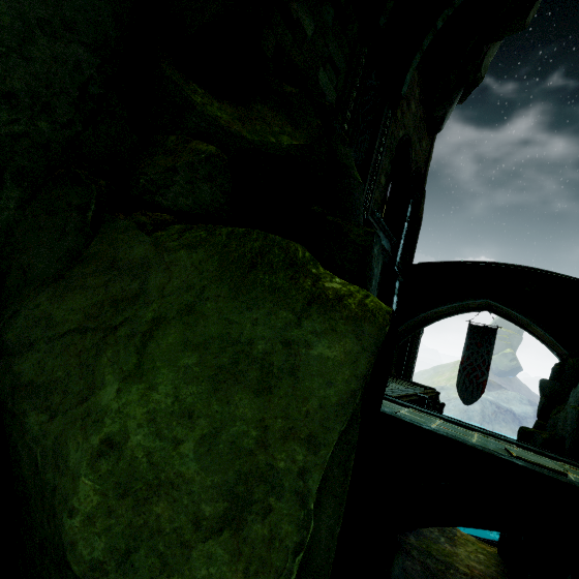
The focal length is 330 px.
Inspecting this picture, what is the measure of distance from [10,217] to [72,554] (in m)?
2.77

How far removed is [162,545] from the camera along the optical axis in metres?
1.83

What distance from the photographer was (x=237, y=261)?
281 cm

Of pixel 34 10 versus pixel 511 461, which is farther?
pixel 511 461

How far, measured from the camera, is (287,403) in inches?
87.9

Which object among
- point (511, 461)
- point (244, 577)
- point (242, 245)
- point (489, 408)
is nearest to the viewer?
point (244, 577)

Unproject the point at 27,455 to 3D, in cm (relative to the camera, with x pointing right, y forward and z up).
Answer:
(-181, 222, -113)

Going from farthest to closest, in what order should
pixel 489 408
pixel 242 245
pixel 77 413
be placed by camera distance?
1. pixel 489 408
2. pixel 242 245
3. pixel 77 413

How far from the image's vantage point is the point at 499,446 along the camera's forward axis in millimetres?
7730

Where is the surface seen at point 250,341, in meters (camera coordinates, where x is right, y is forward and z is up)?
(-0.29, 2.39, -0.37)

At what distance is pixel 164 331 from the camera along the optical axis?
7.62 feet

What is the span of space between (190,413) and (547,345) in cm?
2290

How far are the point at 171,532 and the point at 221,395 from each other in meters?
0.77

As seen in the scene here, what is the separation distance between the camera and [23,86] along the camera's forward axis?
2.89m

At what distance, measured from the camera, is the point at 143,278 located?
8.64 feet

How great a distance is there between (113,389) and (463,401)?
22.3m

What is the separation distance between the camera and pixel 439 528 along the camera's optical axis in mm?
15280

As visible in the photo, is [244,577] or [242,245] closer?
[244,577]

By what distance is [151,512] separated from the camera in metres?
1.87

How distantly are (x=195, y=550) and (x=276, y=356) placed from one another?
118 centimetres

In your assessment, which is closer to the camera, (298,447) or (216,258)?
(298,447)

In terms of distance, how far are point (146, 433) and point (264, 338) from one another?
3.14 feet

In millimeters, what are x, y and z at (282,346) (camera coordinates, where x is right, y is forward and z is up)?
(-59, 2410, -407)
